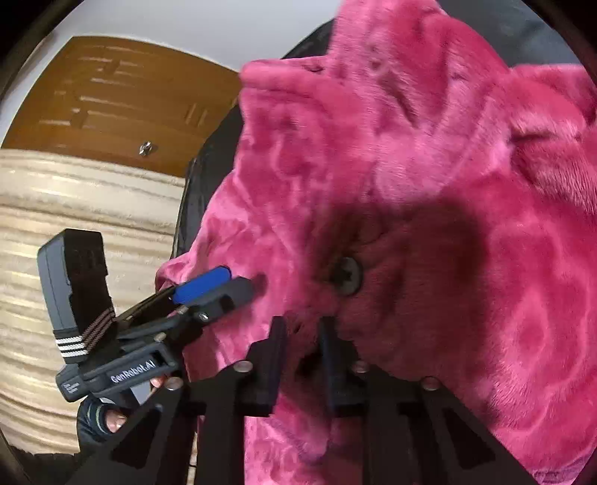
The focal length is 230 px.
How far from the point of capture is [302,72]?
97 millimetres

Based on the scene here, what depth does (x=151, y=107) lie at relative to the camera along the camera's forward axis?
82.6cm

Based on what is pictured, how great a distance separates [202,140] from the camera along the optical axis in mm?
1069

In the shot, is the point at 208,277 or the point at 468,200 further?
the point at 208,277

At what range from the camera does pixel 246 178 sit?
0.467ft

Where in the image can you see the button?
[347,275]

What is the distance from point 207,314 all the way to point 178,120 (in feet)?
4.222

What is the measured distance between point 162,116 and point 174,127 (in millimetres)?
100

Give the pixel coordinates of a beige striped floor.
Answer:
(75, 208)

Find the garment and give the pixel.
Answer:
(429, 167)

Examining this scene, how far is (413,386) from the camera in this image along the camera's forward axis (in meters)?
0.062

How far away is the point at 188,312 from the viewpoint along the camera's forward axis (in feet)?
0.432

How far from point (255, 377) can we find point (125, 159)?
122.7 centimetres

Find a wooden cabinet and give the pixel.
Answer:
(123, 100)

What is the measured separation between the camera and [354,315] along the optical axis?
0.103 metres

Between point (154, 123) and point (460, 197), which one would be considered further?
point (154, 123)

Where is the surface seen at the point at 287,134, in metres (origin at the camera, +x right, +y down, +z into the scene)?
(-0.009, -0.071, 0.118)

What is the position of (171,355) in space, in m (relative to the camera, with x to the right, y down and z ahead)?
(-0.076, 0.056, 0.107)

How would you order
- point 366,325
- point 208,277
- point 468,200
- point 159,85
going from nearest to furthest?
point 468,200, point 366,325, point 208,277, point 159,85

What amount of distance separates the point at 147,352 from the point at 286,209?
4.71 inches

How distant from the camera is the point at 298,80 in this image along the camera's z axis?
0.321 feet
